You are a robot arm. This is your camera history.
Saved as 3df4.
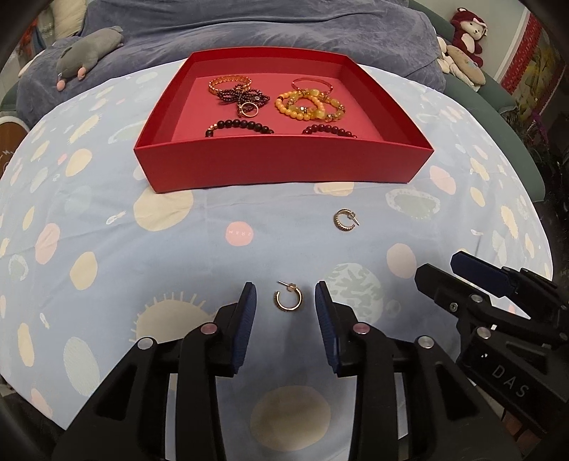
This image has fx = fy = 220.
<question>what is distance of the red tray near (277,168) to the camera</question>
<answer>15.7 cm.</answer>
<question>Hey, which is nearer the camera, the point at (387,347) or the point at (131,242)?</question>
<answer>The point at (387,347).</answer>
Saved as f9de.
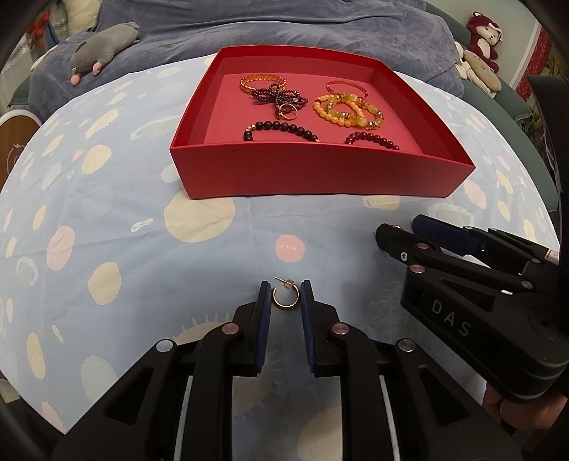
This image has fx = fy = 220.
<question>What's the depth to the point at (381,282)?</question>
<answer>13.4 cm.</answer>
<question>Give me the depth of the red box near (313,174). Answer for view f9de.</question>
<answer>13.9 cm.</answer>
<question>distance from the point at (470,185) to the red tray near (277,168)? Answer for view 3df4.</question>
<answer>27.7 cm.</answer>
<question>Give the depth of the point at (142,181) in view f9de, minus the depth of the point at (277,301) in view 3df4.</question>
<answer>2.4 cm.</answer>
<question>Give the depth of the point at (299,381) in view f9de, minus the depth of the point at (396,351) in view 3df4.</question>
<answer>3.7 cm.</answer>
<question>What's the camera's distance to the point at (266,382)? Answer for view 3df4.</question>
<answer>10.7 cm.</answer>
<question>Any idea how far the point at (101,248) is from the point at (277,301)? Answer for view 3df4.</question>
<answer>14.4 cm.</answer>
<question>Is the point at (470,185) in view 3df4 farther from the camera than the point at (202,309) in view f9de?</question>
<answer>Yes.</answer>
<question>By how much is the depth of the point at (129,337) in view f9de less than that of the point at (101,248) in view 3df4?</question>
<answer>2.8 cm.</answer>
